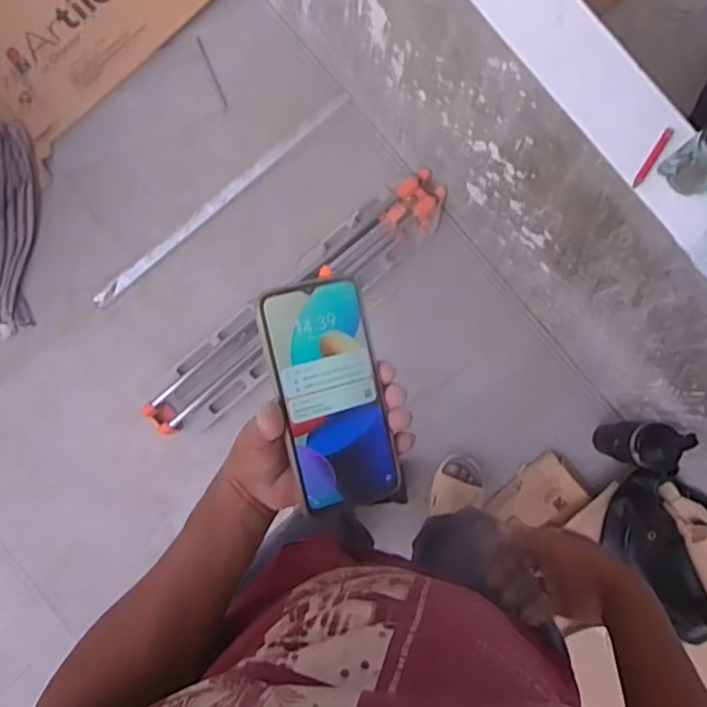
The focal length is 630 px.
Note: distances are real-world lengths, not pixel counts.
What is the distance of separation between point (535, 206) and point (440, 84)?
0.257 meters

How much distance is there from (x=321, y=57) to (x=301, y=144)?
19.2 cm

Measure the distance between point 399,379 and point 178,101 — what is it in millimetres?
769

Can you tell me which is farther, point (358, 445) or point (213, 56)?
point (213, 56)

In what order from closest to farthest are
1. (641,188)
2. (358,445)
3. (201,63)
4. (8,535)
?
(358,445) < (641,188) < (8,535) < (201,63)

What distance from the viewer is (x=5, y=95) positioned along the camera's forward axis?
1.347 meters

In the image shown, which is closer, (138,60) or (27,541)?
(27,541)

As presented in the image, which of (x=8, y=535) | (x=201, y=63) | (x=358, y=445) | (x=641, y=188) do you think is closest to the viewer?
(x=358, y=445)

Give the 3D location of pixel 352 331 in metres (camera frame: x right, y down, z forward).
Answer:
(-0.001, -0.016, 0.447)

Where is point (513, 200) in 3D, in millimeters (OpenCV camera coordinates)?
(282, -270, 1112)

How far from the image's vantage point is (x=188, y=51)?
1.379 meters

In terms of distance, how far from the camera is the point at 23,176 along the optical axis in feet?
4.313

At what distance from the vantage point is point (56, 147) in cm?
134.1

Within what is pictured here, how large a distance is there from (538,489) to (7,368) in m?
1.124

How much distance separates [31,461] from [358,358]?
3.484 feet

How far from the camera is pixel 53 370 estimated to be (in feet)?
4.265

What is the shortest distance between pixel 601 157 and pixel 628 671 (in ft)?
2.026

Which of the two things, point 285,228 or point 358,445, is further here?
point 285,228

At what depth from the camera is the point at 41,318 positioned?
1.306 m

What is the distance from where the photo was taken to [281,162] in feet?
4.472

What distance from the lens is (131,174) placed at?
1357mm

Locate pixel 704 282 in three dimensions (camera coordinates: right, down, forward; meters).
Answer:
(0.470, -0.095, 0.844)

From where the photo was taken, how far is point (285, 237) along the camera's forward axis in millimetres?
1361
